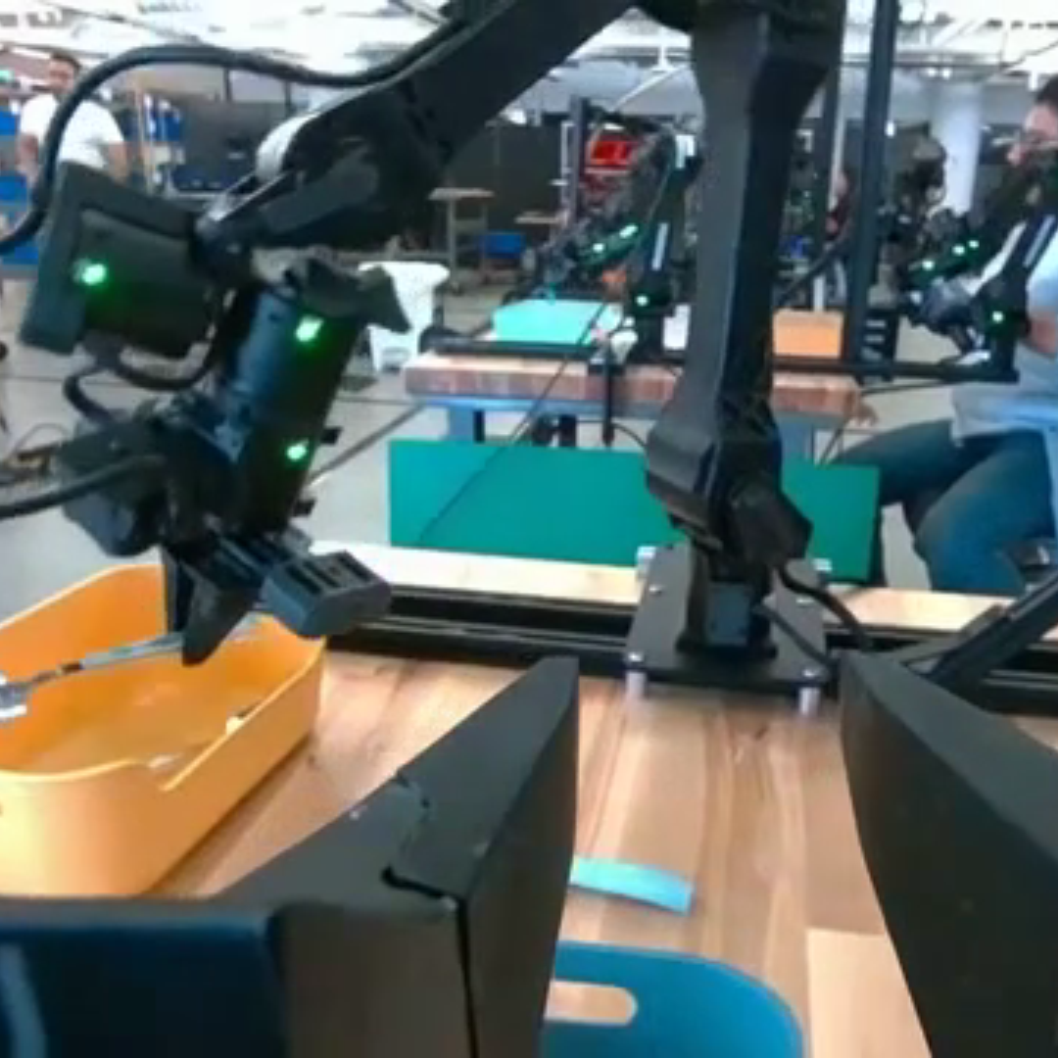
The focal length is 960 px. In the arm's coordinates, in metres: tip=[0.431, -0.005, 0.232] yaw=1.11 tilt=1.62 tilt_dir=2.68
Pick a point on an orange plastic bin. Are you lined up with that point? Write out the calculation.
Orange plastic bin: pixel (42, 806)
Going straight down, the gripper lands: below the image
Error right in the image: about -0.233 m
Error up in the image: about 0.218 m
Image right, in the arm's axes = (cos(yaw), sin(yaw)) = (cos(1.11), sin(1.11)) = (0.445, 0.896)
Image up, in the arm's axes = (-sin(yaw), cos(yaw)) = (-0.896, 0.445)
Move = error right * image right + error up * image up = -0.233 * (0.445, 0.896) + 0.218 * (-0.896, 0.445) = (-0.299, -0.112) m
New position = tip + move = (0.431, -0.005) + (-0.299, -0.112) = (0.132, -0.117) m
Length of the move = sqrt((-0.299)^2 + (-0.112)^2) = 0.319 m
Lined up (within 0.02 m)? 0.319 >= 0.02, so no
